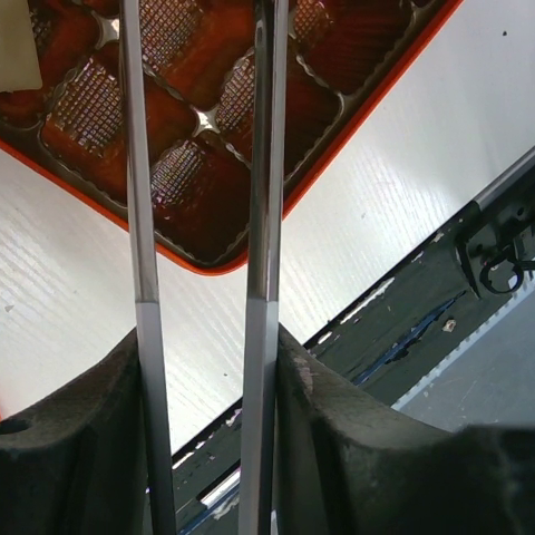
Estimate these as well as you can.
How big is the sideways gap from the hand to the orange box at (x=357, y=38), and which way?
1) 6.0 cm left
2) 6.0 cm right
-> 2) 6.0 cm right
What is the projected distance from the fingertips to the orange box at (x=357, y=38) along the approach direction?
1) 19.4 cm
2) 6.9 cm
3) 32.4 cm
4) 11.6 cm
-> 4) 11.6 cm
